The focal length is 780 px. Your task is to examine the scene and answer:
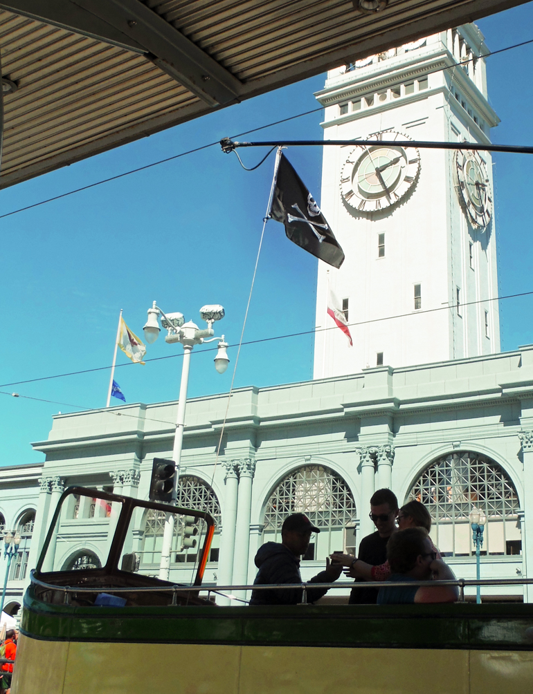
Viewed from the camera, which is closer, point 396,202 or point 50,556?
point 50,556

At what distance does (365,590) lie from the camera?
5.12m

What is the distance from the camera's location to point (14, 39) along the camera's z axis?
6035 mm

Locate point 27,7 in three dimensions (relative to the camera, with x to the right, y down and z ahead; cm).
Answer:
(-159, -226, 522)

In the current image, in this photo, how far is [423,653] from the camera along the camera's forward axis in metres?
4.02

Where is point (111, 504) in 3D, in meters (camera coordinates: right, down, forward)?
(-1.38, 1.40, 6.98)

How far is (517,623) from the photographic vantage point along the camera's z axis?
385cm

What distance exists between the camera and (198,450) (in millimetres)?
36562

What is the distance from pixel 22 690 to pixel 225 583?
27208 millimetres

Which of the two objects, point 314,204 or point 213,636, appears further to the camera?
point 314,204

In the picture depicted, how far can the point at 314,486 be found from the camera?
1291 inches

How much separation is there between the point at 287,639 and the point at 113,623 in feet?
4.51

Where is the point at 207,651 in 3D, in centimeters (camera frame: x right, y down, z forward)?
(-36, 184, 473)

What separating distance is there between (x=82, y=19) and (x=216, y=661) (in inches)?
170

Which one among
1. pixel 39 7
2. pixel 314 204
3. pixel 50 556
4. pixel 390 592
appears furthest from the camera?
pixel 314 204

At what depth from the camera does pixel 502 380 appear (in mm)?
29672

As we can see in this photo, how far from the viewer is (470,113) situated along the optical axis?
48.8 m

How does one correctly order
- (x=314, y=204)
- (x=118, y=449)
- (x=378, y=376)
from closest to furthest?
1. (x=314, y=204)
2. (x=378, y=376)
3. (x=118, y=449)

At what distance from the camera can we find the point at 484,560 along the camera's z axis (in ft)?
90.8

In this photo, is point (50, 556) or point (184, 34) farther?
point (50, 556)

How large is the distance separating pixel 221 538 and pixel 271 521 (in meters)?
2.44

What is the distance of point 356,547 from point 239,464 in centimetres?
740

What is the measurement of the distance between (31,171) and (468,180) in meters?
41.3
